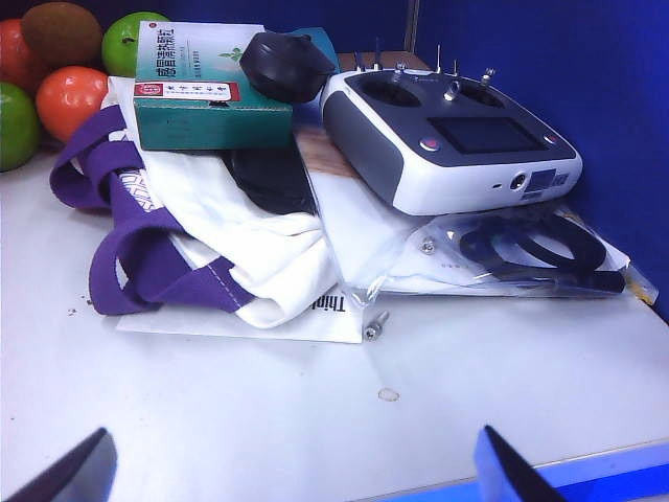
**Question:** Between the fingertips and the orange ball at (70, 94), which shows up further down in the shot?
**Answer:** The fingertips are further down in the shot.

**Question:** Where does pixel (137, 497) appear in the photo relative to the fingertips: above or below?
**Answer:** In the photo, pixel (137, 497) is below the fingertips.

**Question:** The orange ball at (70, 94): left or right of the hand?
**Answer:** Left, that's it.

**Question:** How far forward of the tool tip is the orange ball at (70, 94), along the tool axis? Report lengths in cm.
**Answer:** 36.8 centimetres or so.

